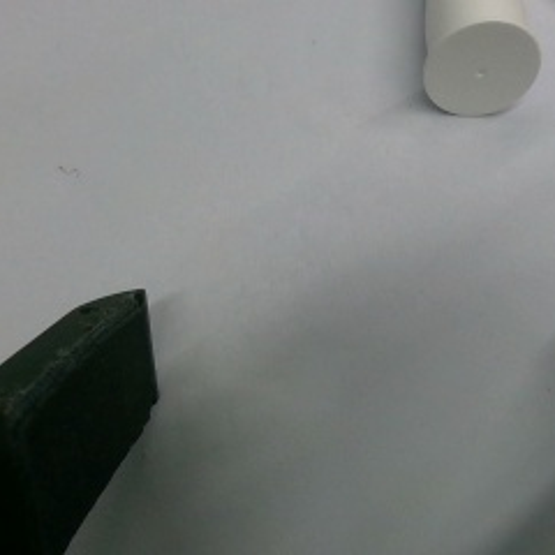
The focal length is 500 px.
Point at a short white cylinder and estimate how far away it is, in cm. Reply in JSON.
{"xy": [484, 52], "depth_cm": 11.3}
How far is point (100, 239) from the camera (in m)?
0.115
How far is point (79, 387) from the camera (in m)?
0.065
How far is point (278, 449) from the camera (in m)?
0.093
